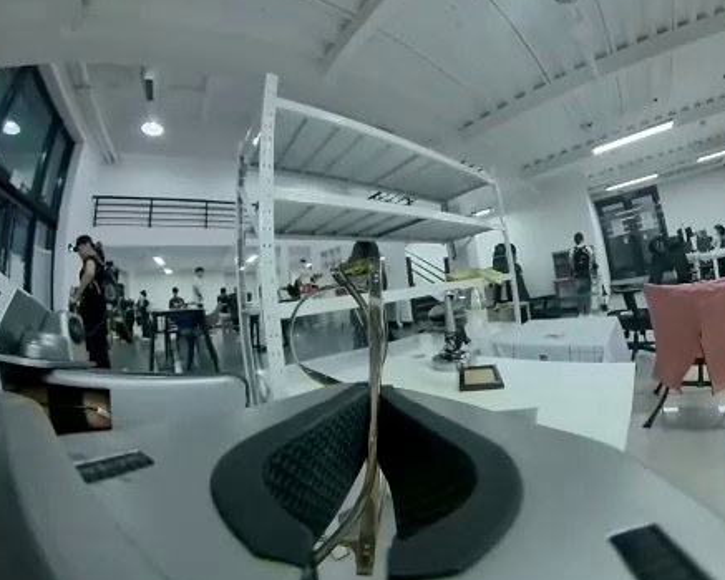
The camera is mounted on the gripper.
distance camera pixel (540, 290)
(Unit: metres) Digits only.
4.54
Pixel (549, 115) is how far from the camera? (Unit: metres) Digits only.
2.15
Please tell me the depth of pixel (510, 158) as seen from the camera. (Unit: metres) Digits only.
3.29
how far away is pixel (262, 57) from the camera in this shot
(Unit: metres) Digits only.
1.36
